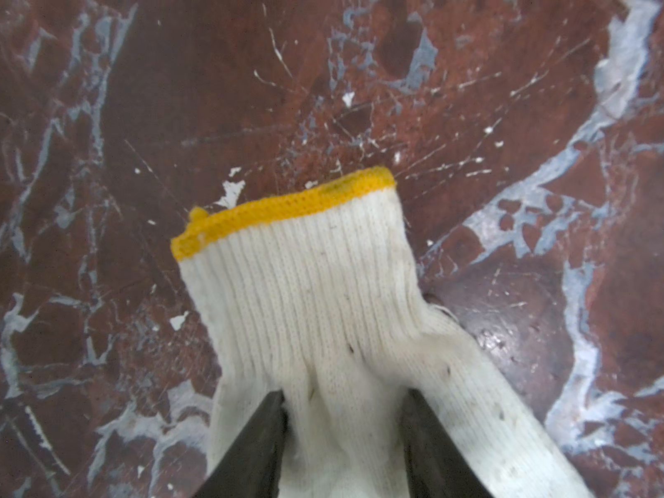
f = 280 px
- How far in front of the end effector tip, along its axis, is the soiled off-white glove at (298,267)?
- 1.8 centimetres
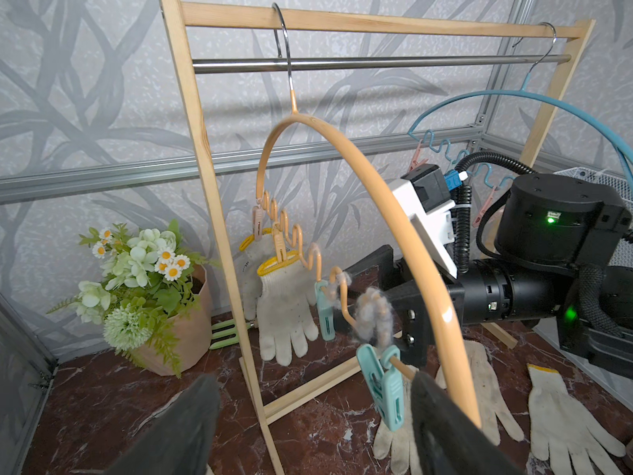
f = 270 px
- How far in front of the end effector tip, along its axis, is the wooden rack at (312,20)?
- 23.6 centimetres
